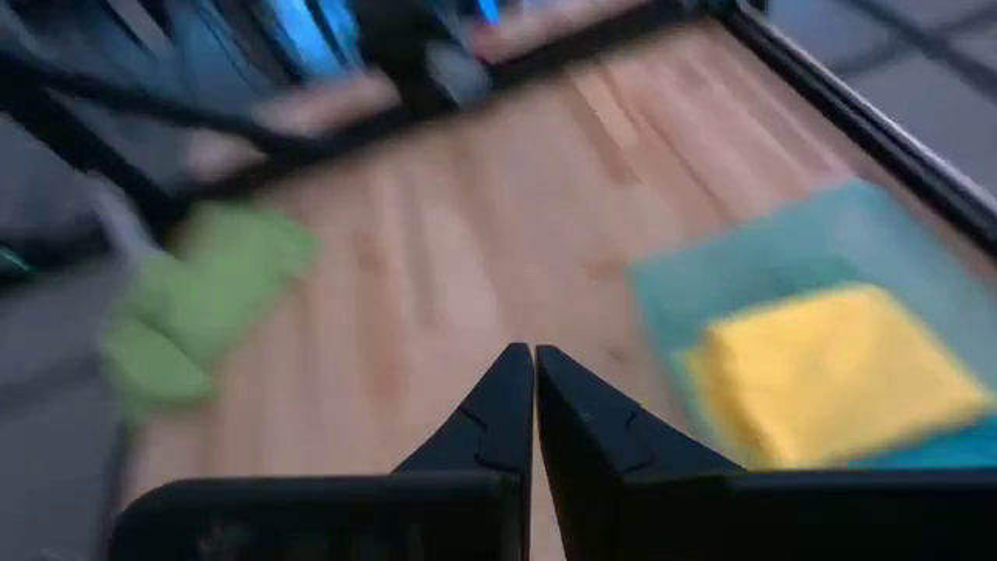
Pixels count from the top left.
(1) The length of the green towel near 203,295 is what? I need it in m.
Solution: 0.250m
